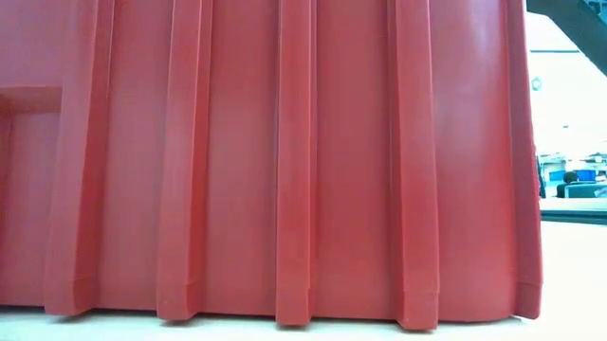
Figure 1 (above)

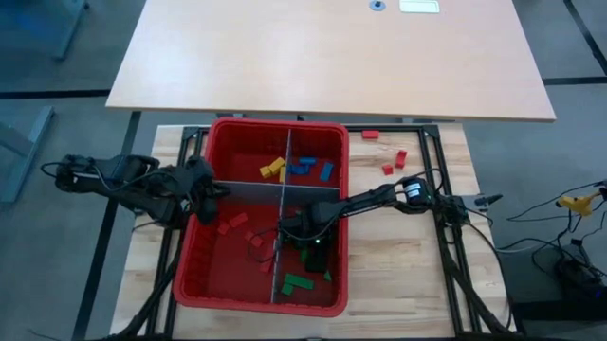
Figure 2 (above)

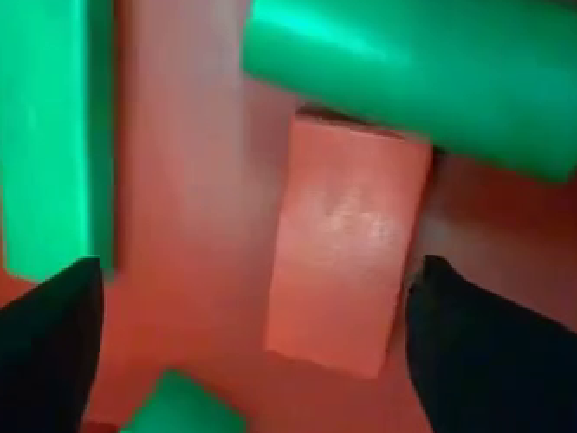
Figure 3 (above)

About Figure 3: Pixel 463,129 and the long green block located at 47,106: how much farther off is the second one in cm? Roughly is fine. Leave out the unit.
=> 3
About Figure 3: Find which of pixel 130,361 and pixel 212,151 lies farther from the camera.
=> pixel 130,361
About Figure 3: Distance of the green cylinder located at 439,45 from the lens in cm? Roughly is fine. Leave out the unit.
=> 10
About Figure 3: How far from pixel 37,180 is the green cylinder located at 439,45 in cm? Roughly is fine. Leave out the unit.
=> 10
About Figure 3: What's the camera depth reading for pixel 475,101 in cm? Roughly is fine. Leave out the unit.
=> 10
